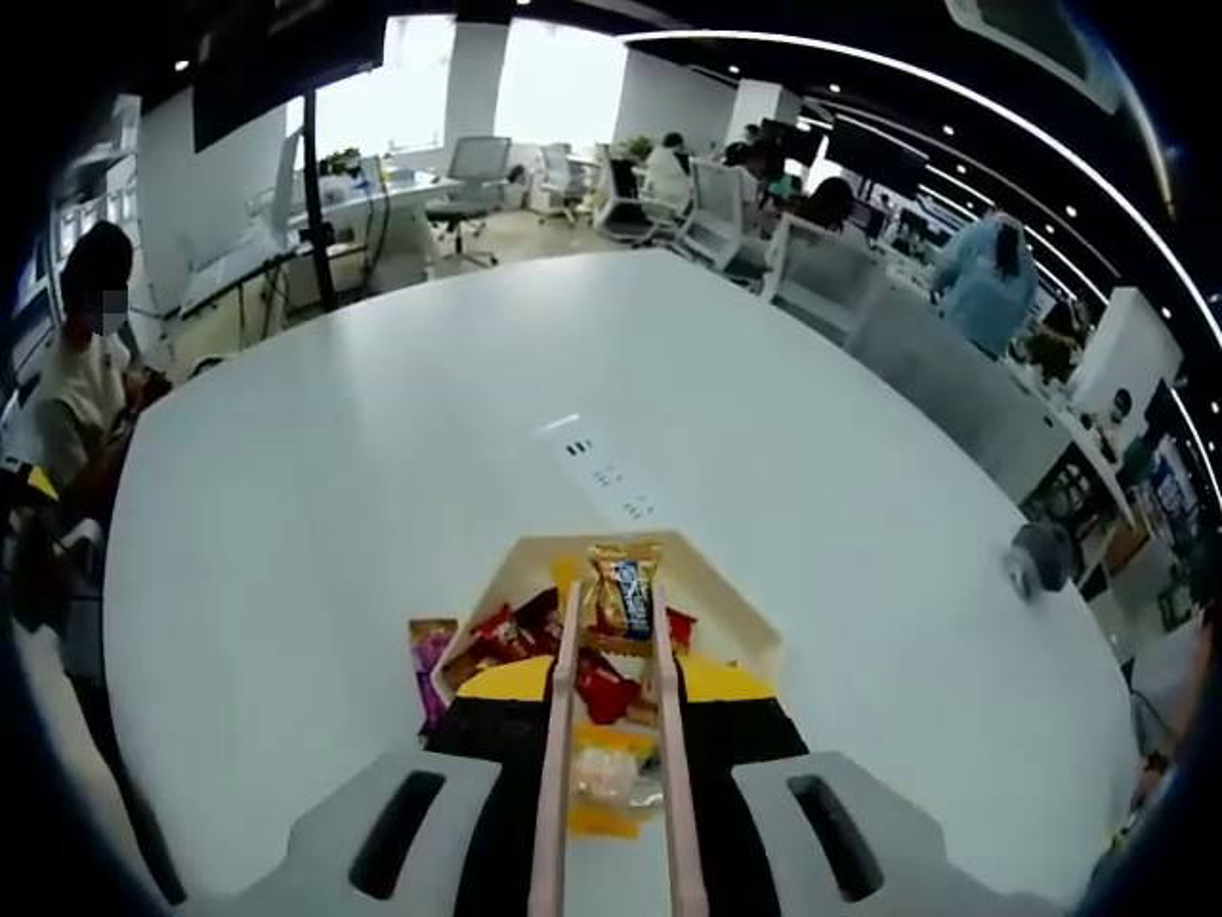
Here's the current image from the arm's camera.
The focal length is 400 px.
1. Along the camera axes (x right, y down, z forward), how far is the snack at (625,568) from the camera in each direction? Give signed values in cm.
(0.3, 3.5, 14.3)
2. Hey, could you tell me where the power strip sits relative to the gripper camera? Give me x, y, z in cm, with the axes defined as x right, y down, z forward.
(0.3, 1.8, 35.0)
